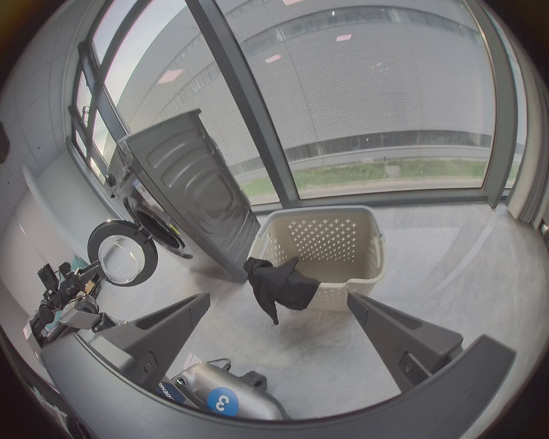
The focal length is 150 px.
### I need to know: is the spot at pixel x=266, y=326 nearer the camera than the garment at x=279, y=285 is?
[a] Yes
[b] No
b

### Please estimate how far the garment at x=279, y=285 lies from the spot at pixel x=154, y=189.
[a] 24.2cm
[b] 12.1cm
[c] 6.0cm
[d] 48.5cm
d

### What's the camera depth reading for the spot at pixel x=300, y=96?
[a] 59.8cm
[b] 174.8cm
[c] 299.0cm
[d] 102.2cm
a

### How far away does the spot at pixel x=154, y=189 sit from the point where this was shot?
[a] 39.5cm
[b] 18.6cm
a

